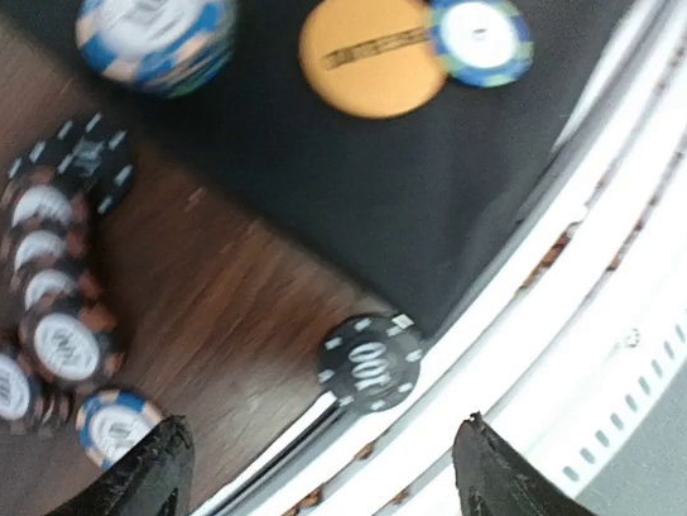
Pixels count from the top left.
aligned with the blue chip at (479, 29) within 2 inches? Write 1 for yes and 0 for no.
Answer: 0
Distance of the blue chip at (479, 29) from the lens in inches? No need to be exact. Leave out the unit.
Answer: 5
